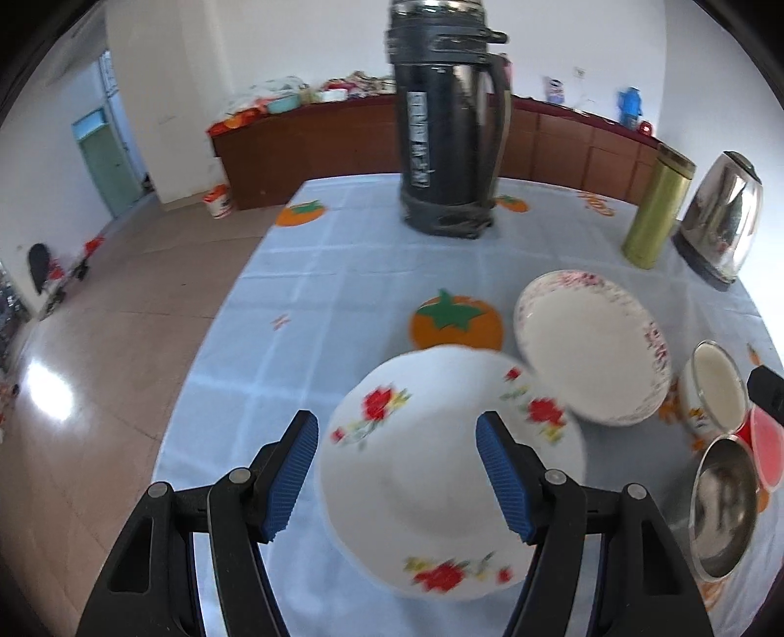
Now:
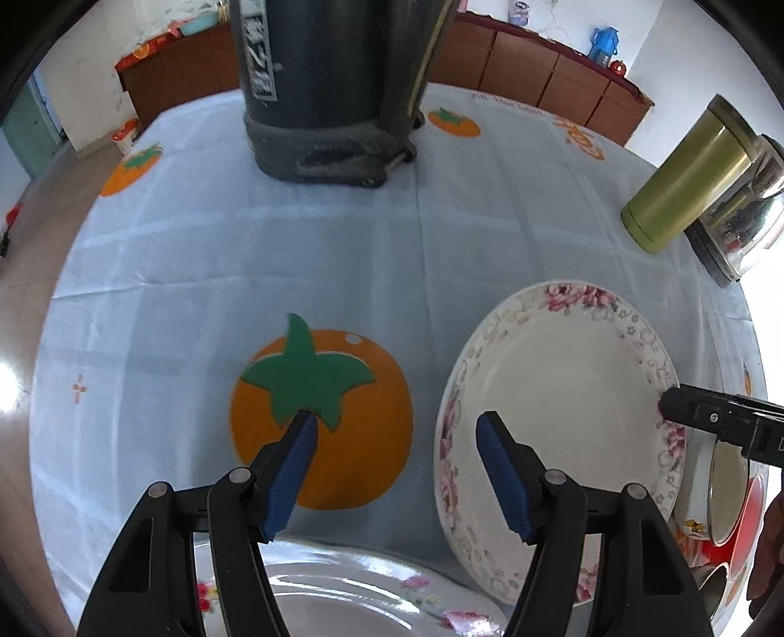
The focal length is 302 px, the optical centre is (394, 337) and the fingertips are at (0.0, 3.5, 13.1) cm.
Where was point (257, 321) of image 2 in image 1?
[423, 290]
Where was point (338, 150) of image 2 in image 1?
[455, 217]
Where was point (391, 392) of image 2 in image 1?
[492, 318]
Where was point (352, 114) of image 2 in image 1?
[463, 198]
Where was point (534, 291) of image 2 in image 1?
[553, 274]
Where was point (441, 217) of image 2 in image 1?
[509, 253]
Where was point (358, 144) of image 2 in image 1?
[466, 215]
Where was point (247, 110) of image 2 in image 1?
[404, 191]
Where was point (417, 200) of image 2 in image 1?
[497, 244]
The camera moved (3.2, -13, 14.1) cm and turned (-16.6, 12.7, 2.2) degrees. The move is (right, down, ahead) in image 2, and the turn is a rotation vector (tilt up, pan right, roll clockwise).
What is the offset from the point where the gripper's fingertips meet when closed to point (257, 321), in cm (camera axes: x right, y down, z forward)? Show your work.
Same point in image 1: (423, 290)
Lens distortion: small
With the camera's turn undone = (423, 290) rotated by (16.6, -12.7, -2.2) degrees = (351, 193)
Parallax in y = 193 - 321 = -128 px
Pixels from centre = 193 - 337 = -144 px
Depth = (focal length × move down - pixels from centre × move ahead) / parallax = (302 × (-13) - (-144) × 14.1) / (-128) = (-3926 - (-2030.4)) / (-128) = -1895.6 / (-128) = 14.8 cm
Right of the camera ≈ -7.3 cm
Down from the camera ≈ -0.9 cm
From the fingertips = (right, down, depth) - fingertips = (-7.3, -0.9, 14.8) - (0.0, 3.5, 13.1) = (-7.3, -4.4, 1.7) cm
Would the fingertips close on that exact spot? no
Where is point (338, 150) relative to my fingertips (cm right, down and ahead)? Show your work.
Same point in image 1: (455, 217)
Lens distortion: too large to triangulate
Estimated depth ≈ 15.9 cm
Right of the camera ≈ -3.5 cm
Down from the camera ≈ -11.6 cm
From the fingertips = (right, down, depth) - fingertips = (-3.5, -11.6, 15.9) - (0.0, 3.5, 13.1) = (-3.5, -15.1, 2.8) cm
Would the fingertips close on that exact spot? no
